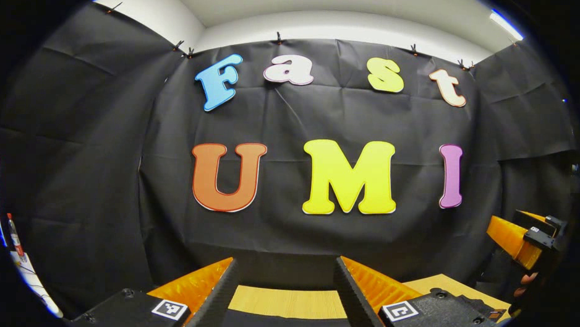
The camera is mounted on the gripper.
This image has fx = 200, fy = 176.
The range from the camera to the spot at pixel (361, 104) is 28.2 inches.
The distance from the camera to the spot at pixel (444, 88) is 27.7 inches.
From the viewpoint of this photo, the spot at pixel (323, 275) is 22.6 inches away.
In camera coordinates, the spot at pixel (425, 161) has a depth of 25.5 inches.
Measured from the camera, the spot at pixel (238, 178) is 26.8 inches away.
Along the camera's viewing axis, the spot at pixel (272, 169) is 26.7 inches out.
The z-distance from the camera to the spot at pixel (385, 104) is 28.3 inches.
